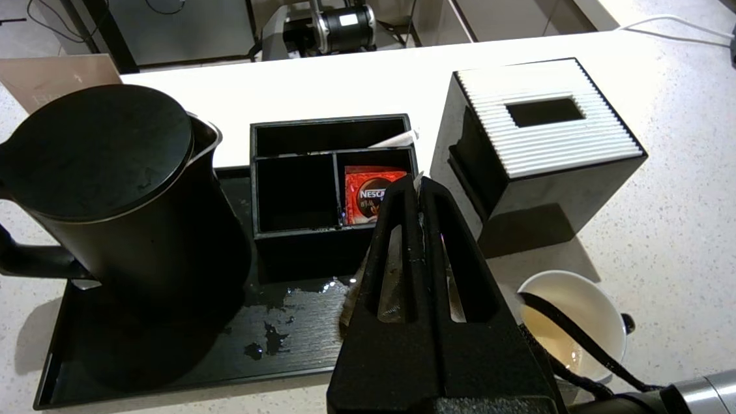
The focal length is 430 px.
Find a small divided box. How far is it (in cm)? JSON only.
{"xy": [540, 151], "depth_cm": 34.7}
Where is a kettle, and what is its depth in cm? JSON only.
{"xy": [100, 164], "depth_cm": 27.1}
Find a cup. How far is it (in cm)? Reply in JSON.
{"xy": [560, 287], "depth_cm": 36.1}
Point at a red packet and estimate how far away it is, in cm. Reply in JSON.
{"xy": [367, 184], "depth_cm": 43.8}
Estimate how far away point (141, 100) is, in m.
0.30
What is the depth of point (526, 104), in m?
0.38
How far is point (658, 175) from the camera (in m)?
0.55
